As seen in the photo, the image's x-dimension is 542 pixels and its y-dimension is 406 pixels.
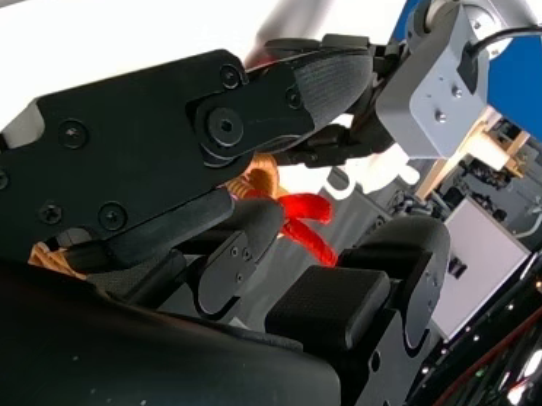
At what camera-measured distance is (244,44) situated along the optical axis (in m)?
0.43

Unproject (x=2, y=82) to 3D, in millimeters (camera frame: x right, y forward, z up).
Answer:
(-126, 289, 57)

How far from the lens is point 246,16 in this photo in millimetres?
414

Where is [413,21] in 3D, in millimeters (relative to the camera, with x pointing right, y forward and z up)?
(99, 394, 127)

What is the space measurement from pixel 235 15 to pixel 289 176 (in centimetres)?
31.1

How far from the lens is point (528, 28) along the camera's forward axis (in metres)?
0.36

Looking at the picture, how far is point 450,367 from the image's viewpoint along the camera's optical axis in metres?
5.17

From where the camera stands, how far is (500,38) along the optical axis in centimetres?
35.1

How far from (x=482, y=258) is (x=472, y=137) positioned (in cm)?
44.3

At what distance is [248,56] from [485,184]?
5.61 meters

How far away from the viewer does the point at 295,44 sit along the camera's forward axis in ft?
1.52

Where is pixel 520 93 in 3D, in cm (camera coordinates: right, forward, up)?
(51.4, 113.6, 22.6)

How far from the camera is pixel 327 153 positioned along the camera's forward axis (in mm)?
479

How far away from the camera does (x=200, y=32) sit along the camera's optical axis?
38.4 centimetres

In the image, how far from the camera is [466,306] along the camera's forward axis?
173.3 cm
